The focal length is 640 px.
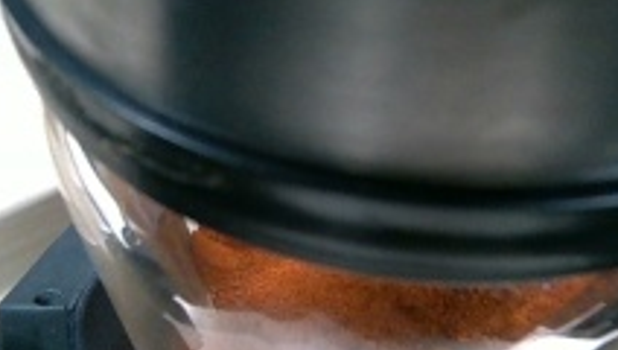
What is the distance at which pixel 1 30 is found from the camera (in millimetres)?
406

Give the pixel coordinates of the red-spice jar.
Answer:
(432, 147)

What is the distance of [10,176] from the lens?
0.33 m

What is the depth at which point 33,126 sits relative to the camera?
35.7 cm

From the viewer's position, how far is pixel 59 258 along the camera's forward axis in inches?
3.32

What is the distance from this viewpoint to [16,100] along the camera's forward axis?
0.37 meters
